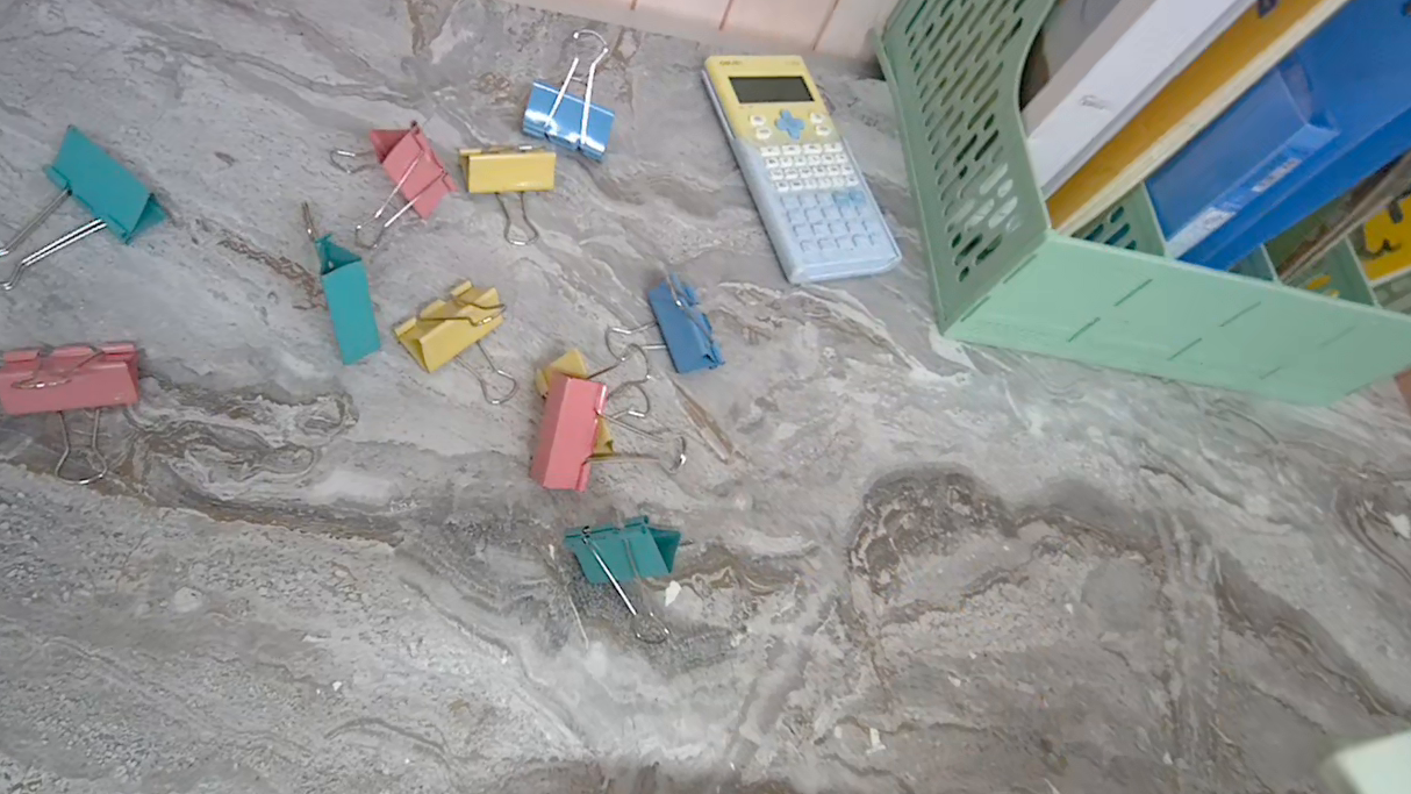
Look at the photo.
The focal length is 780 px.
1. If the yellow clip located at <498, 167> tows the calculator behind it, which way is the pair heading in the image, left or right?
Left
2. Asked which side of the yellow clip located at <498, 167> the calculator is on, which answer would be the truth, right or left?
Right
3. If crop_x is updated from the teal binder clip located at <343, 270>'s center x to the blue clip located at <683, 328>'s center x, does the crop move toward the right or left?
Right
4. From the camera's view, which of left or right makes the statement 'the teal binder clip located at <343, 270> lies to the ___ of the blue clip located at <683, 328>' true?
Left
